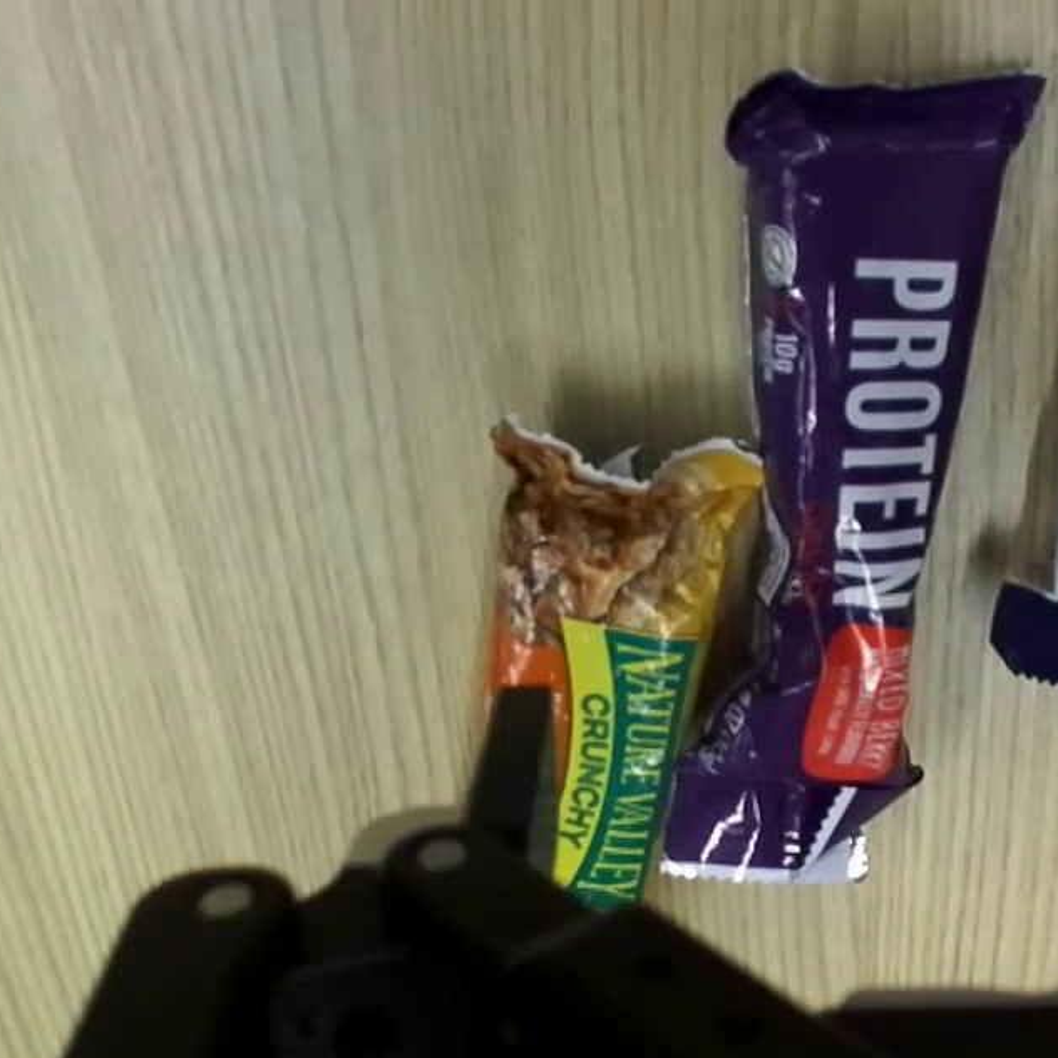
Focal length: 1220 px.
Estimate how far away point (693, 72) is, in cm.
19.9
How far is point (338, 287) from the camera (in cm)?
22.4
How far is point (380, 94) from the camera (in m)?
0.208
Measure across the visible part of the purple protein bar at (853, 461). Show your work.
Actual size: about 14.1 cm
Edges: (817, 875), (886, 87)
Size in the image = sqrt((886 - 817)^2 + (875 - 87)^2) = 791 px
